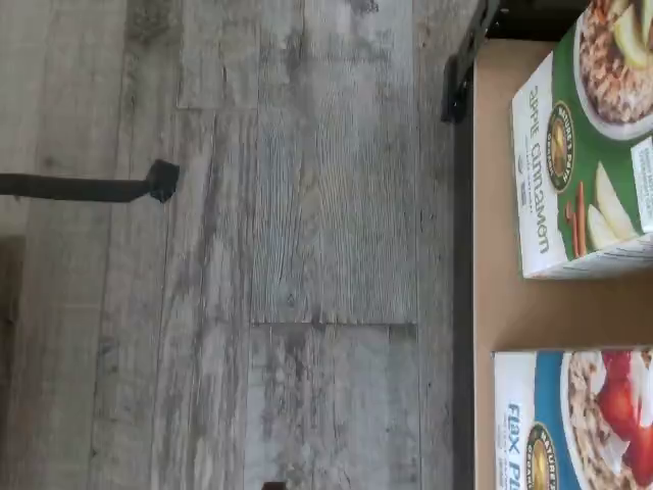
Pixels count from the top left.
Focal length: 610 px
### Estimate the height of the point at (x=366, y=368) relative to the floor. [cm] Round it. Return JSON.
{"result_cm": 0}

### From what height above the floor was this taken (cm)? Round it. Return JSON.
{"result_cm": 48}

